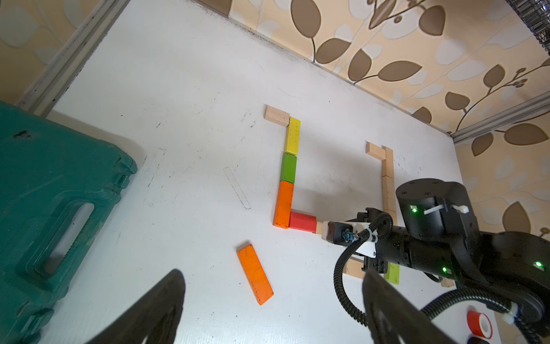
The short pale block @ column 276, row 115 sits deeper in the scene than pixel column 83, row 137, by 0.194 m.
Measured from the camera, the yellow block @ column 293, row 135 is 0.449 m away.
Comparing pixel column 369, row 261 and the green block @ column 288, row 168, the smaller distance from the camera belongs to pixel column 369, row 261.
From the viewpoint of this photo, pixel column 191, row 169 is 0.353 m away.
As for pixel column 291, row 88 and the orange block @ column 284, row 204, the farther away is pixel column 291, row 88.
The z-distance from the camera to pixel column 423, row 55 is 0.534 m.
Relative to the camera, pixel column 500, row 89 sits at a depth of 0.585 m.
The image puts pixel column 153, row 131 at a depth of 0.349 m.
